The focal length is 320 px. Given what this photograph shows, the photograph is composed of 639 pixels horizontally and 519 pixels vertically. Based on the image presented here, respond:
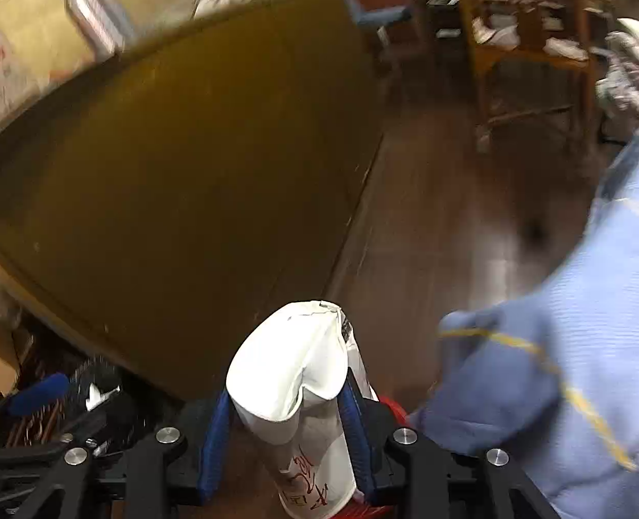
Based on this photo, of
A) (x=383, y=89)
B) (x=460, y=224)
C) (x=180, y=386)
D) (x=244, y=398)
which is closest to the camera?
(x=244, y=398)

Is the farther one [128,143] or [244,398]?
[128,143]

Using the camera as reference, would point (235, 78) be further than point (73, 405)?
No

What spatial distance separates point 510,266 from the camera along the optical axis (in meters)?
0.72

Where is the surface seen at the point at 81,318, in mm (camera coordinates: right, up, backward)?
(-229, -51, -240)

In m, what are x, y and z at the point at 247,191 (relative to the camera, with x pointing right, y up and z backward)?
(-0.108, 0.106, -0.470)

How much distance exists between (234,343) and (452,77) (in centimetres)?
194.0

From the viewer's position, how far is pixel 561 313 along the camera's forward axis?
0.440 ft

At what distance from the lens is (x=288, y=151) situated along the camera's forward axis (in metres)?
0.57

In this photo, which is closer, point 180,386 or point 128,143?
point 128,143

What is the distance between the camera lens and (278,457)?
0.10 meters

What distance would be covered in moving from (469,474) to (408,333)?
0.67 metres

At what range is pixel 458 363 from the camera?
22.3 centimetres

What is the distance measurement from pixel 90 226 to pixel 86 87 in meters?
0.15

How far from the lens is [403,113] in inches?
54.65

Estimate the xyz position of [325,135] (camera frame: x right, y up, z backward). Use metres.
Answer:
(0.018, 0.296, -0.716)

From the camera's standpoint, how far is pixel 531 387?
13.7 cm

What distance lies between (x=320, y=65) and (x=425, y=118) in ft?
2.68

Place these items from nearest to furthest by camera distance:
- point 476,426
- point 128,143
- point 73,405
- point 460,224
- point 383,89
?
point 476,426 → point 128,143 → point 73,405 → point 460,224 → point 383,89

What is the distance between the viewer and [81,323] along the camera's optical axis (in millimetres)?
240

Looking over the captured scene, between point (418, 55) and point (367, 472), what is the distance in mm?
2640

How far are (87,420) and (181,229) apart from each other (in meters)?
0.28

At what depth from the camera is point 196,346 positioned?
15.21 inches
